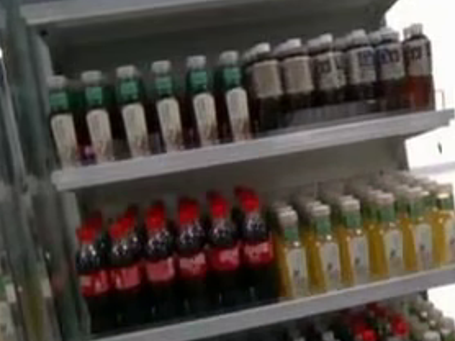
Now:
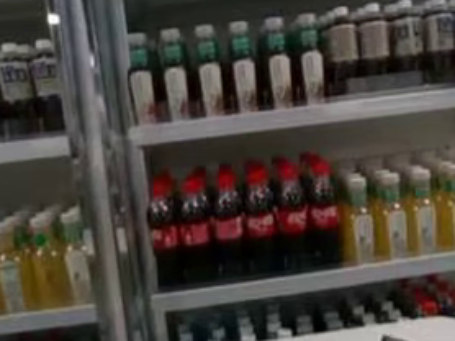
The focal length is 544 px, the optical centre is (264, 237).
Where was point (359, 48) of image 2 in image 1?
[283, 83]
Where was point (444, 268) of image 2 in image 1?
[380, 296]
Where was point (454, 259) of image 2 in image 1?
[389, 287]
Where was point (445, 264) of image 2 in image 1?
[381, 292]
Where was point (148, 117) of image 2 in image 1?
[71, 160]
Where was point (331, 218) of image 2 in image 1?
[264, 254]
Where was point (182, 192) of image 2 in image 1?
[110, 235]
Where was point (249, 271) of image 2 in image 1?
[184, 311]
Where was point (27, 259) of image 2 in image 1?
out of view
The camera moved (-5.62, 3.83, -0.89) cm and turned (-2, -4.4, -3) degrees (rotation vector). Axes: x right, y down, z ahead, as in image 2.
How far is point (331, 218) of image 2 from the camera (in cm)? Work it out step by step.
In image 1: (264, 254)
Lens distortion: small
Corrected for the turn = (264, 254) rotated by (2, 4.4, 3) degrees = (305, 236)
Disparity in x = 305 − 331 = -26 px
Pixels from centre = 305 − 264 = 41 px
Depth = (focal length × move right − pixels from centre × move ahead) ÷ disparity = (544 × (-5.62) − 41 × (-0.89)) ÷ (-26) = (-3057.28 − (-36.49)) ÷ (-26) = -3020.79 ÷ (-26) = 116.2 cm
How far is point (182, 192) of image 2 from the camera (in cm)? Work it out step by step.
In image 1: (110, 235)
Lens distortion: small
Corrected for the turn = (110, 235) rotated by (2, 4.4, 3) degrees = (155, 209)
Disparity in x = 155 − 182 = -27 px
Pixels from centre = 155 − 264 = -109 px
Depth = (focal length × move right − pixels from centre × move ahead) ÷ disparity = (544 × (-5.62) − (-109) × (-0.89)) ÷ (-27) = (-3057.28 − 97.01) ÷ (-27) = -3154.29 ÷ (-27) = 116.8 cm
